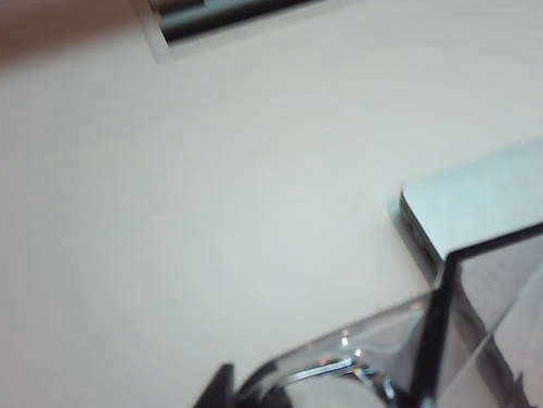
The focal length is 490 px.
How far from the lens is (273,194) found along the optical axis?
0.317 meters

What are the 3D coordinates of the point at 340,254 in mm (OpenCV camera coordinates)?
(41, 30, 288)

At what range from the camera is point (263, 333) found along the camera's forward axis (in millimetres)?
266

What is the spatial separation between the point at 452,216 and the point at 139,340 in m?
0.184

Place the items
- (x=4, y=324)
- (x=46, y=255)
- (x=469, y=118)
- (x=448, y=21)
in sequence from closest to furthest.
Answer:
(x=4, y=324) → (x=46, y=255) → (x=469, y=118) → (x=448, y=21)

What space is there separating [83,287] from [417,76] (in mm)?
273

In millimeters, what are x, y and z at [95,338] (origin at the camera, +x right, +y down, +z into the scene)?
(-94, 72, 274)

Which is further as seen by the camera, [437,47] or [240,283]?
[437,47]

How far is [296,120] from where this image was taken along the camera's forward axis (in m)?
0.353

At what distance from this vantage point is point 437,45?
38.4cm

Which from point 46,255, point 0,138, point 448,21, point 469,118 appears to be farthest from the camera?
point 448,21

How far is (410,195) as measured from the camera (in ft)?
0.923

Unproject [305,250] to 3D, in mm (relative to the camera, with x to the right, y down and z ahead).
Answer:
(20, 27, 292)

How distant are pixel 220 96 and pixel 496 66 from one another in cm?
21.2

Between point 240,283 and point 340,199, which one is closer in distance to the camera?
point 240,283

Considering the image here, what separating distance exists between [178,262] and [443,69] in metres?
0.243

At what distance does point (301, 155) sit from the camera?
33.4 cm

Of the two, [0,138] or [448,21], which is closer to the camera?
[0,138]

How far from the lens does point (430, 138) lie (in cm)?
33.2

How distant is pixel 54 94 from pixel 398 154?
267 mm

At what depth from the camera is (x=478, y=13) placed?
0.402 meters

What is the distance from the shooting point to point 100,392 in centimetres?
25.7

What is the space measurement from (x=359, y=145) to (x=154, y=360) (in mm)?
185
